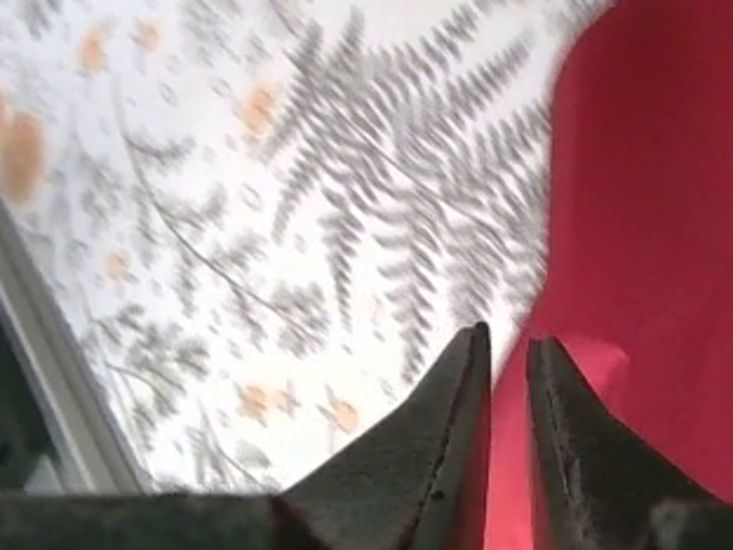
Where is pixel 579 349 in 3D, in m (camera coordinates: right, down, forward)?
(0.051, 0.018, 0.216)

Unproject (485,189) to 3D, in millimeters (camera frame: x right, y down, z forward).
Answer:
(32, -23, 247)

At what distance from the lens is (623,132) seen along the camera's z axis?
21.0 cm

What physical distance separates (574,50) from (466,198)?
0.169 ft

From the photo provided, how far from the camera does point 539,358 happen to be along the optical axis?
132 millimetres

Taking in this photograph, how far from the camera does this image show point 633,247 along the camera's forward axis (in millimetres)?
209

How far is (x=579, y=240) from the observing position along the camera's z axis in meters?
0.217

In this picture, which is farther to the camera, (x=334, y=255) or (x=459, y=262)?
(x=334, y=255)

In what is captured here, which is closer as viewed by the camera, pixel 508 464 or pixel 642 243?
pixel 642 243

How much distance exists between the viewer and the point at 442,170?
0.847ft

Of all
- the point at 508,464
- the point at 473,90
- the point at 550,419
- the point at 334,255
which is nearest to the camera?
the point at 550,419

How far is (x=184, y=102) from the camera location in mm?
349

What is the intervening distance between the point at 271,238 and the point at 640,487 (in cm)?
23.5

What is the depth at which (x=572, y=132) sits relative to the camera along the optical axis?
0.219 m

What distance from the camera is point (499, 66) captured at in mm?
245

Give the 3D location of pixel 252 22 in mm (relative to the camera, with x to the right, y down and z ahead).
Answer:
(-38, -87, 323)

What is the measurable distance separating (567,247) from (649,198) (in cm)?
2.4

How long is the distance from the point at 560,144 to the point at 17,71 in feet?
1.002

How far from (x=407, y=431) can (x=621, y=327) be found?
0.121 m

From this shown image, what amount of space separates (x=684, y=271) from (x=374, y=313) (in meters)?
0.101

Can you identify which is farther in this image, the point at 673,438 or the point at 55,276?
the point at 55,276

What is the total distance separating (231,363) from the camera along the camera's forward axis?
0.320m

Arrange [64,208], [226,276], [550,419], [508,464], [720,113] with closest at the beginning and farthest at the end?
[550,419] < [720,113] < [508,464] < [226,276] < [64,208]
